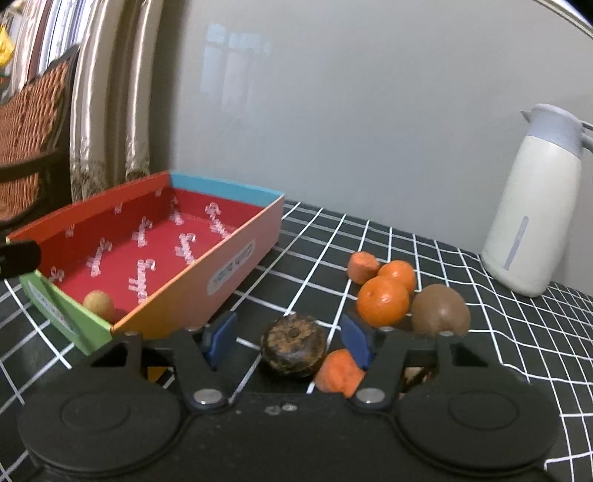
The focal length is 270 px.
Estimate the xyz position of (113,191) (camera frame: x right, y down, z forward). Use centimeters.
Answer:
(-19.6, -6.5, 25.5)

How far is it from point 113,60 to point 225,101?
30.8cm

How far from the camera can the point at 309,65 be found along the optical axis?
16.10 inches

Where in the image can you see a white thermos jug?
(537, 222)

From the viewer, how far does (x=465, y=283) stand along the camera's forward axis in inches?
11.64

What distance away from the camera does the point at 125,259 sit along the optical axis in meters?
0.243

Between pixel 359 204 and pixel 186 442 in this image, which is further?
pixel 359 204

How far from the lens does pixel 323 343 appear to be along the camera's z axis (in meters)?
0.161

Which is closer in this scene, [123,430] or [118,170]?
[123,430]

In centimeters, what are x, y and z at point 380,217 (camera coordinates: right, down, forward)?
(15.7, -5.8, 46.8)

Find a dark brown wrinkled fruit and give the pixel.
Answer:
(293, 345)

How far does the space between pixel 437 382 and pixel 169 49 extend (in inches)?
29.40

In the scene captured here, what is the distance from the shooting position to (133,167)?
548 mm

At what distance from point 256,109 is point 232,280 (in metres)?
0.391

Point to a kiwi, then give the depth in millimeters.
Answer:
(440,310), 183 millimeters

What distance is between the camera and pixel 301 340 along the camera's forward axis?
0.161 meters

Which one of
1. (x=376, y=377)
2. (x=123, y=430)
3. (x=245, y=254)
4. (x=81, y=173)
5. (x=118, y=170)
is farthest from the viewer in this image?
(x=118, y=170)

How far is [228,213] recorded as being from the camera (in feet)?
1.094

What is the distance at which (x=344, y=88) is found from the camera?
1.329 ft

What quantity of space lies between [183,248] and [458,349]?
26.8 centimetres

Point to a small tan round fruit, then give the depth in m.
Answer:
(98, 303), 0.151 m
